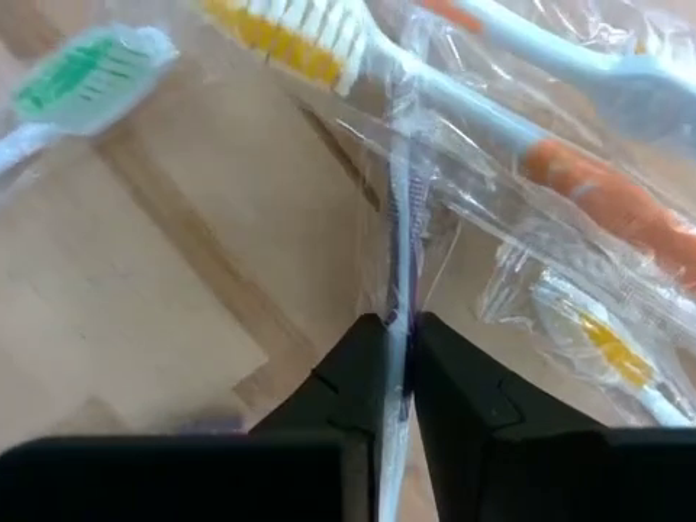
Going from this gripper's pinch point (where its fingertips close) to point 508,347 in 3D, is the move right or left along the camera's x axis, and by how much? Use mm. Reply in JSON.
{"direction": "right", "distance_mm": 25}

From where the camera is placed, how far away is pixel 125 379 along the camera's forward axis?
0.122 m

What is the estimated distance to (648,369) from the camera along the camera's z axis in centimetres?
10.9

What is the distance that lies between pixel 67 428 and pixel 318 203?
0.299ft

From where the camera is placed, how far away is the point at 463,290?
0.363 feet

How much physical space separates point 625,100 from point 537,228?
0.033m

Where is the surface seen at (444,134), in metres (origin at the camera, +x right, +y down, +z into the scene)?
(0.021, -0.028, 0.102)

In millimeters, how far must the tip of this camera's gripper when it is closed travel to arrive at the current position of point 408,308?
7

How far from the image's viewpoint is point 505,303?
109mm

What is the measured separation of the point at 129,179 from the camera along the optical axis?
110 millimetres

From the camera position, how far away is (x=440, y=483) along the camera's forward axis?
8.1 cm

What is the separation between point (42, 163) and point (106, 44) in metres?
0.034

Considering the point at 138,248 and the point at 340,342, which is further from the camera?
the point at 138,248

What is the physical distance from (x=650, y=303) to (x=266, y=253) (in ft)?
0.294

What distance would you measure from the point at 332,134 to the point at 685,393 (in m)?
0.105

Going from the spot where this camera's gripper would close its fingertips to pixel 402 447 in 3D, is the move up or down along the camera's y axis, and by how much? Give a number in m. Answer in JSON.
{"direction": "down", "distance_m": 0.029}

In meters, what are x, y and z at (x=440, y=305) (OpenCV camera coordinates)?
(0.022, 0.011, 0.112)

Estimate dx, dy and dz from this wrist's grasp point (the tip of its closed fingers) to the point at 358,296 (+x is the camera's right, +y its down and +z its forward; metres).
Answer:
(-0.011, -0.009, 0.004)

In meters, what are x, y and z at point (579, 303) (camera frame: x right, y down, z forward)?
(0.053, 0.010, 0.106)

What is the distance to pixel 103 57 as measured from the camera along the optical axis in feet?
0.311

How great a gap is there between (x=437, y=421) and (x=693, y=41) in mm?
95

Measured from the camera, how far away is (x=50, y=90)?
3.86 inches

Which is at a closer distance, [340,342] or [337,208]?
[340,342]

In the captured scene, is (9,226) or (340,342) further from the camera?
(9,226)

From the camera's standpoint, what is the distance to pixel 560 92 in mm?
102
